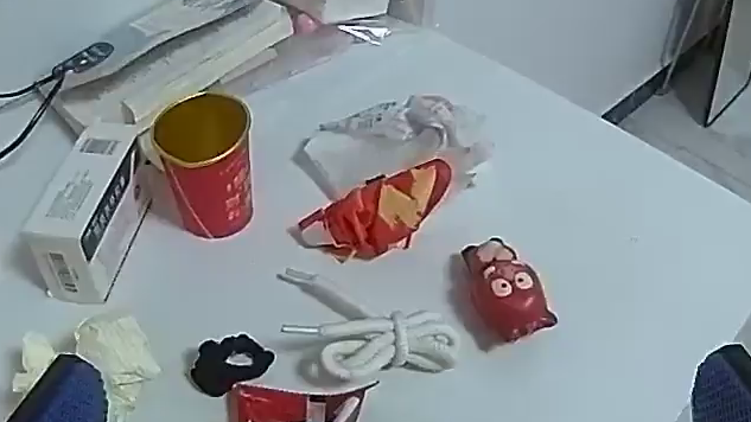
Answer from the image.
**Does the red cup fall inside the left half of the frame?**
yes

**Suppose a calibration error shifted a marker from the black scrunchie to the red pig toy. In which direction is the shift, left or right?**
right

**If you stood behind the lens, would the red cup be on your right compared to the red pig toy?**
no

